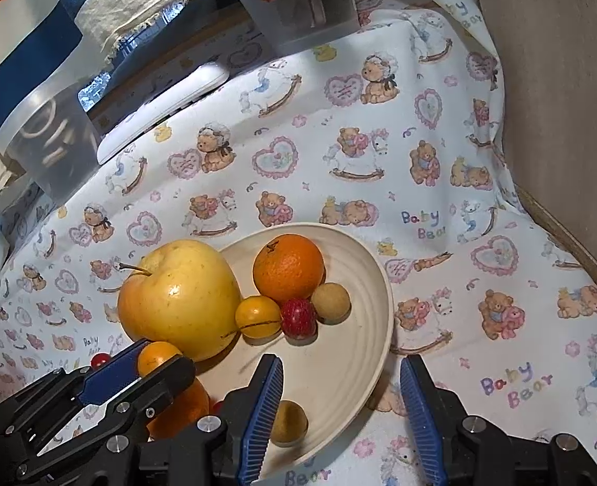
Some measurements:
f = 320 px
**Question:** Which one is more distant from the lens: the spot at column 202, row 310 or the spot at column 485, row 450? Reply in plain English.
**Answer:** The spot at column 202, row 310 is farther.

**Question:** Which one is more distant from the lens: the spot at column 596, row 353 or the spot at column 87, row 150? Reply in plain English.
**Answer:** The spot at column 87, row 150 is farther.

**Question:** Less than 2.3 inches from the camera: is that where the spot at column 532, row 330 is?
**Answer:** nope

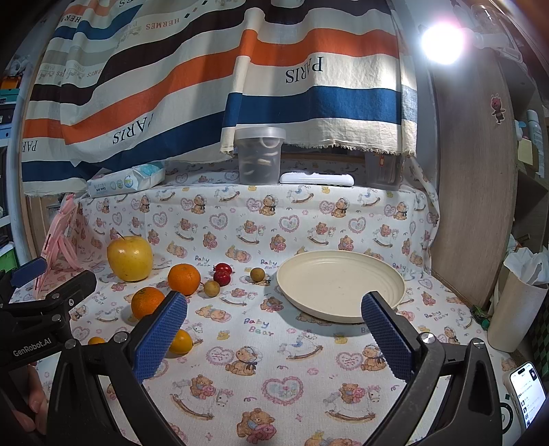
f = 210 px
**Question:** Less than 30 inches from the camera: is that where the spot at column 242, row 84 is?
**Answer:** yep

